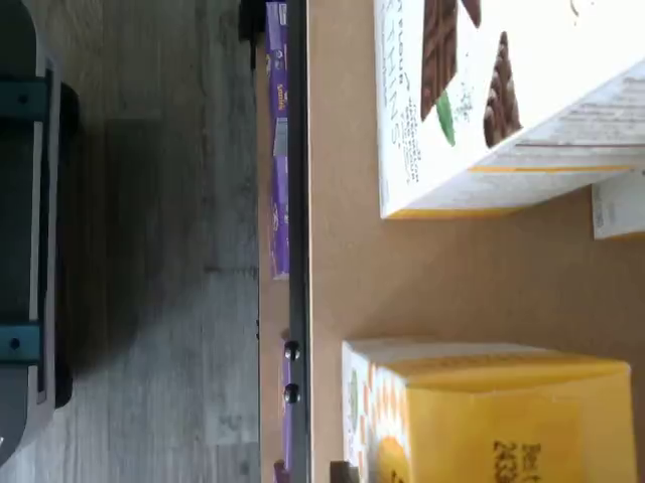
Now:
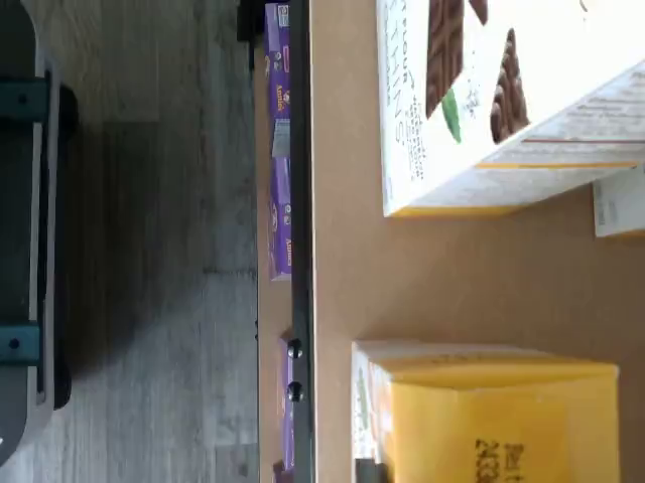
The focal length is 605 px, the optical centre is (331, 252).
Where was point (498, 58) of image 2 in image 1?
[491, 62]
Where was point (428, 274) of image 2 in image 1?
[425, 276]
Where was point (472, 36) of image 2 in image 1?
[465, 38]
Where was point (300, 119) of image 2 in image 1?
[298, 120]
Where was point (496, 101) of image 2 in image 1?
[489, 104]
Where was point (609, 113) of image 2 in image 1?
[602, 118]
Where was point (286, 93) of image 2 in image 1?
[286, 93]
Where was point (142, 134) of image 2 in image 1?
[144, 133]
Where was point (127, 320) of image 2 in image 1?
[128, 319]
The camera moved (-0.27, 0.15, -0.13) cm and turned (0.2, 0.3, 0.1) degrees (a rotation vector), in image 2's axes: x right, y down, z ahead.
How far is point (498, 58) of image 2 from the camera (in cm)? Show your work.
Match in image 1: (491, 62)
Lens distortion: small
Without the rotation = (491, 62) rotated by (-0.2, -0.3, -0.1) degrees = (487, 64)
Shift in x = 487 − 498 = -11 px
Pixels from centre = 487 − 331 = 156 px
Depth = (focal length × move right − pixels from centre × move ahead) / shift = (605 × (-0.27) − 156 × (-0.13)) / (-11) = (-163.35 − (-20.28)) / (-11) = -143.07 / (-11) = 13.0 cm
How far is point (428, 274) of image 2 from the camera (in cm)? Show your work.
Match in image 1: (425, 276)
Lens distortion: small
Without the rotation = (425, 276) rotated by (-0.2, -0.3, -0.1) degrees = (422, 278)
Shift in x = 422 − 428 = -6 px, too small to triangulate
Depth ≈ 25.5 cm
